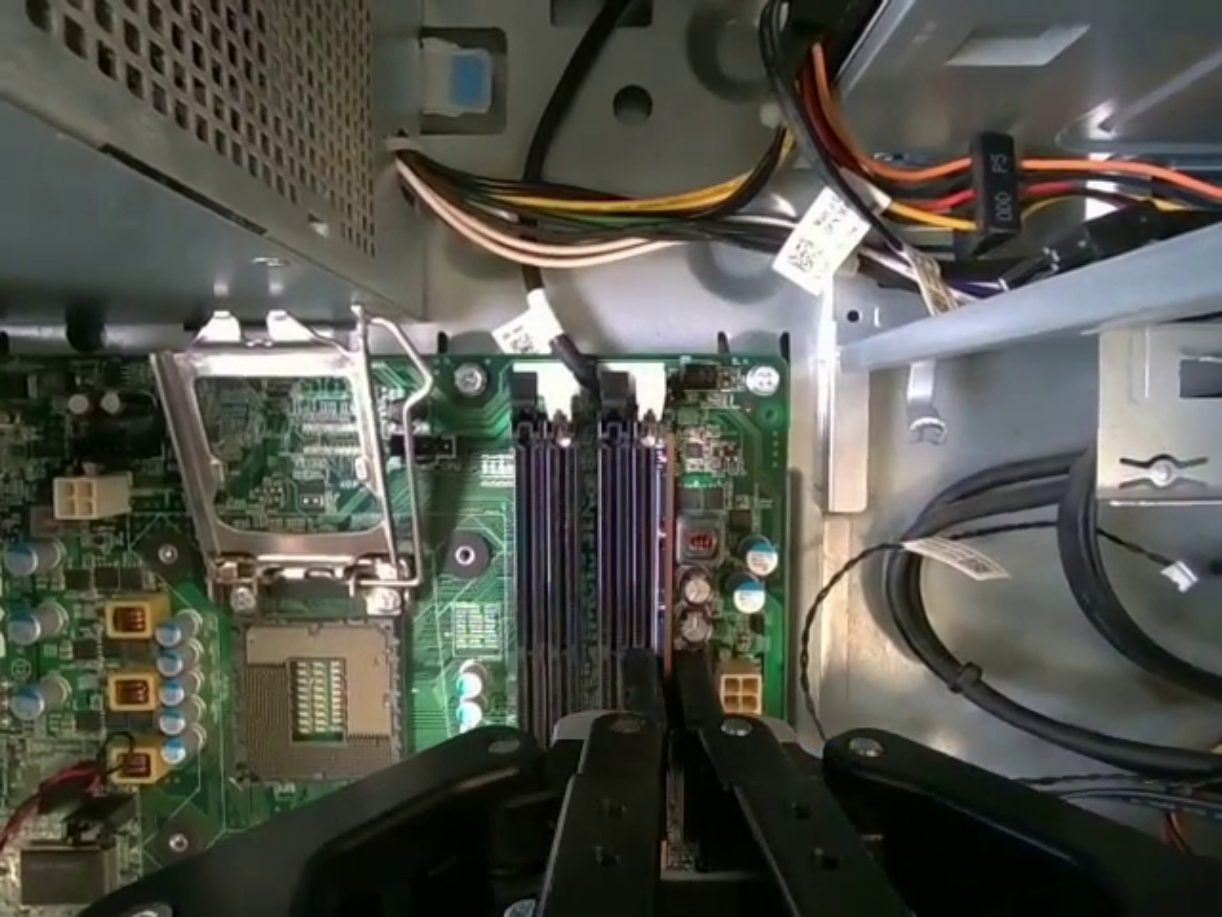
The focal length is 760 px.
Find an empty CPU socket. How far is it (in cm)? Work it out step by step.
Position in the image: (296, 698)
Edges: (317, 625), (317, 778)
Size in the image = 778 - 625 = 153 px
Actual size ≈ 4.0 cm
Depth = focal length · actual size / size in the image = 760 · 4.0 / 153 = 19.9 cm
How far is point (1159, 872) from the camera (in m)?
0.078
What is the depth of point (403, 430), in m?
0.175
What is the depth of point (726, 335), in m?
0.196
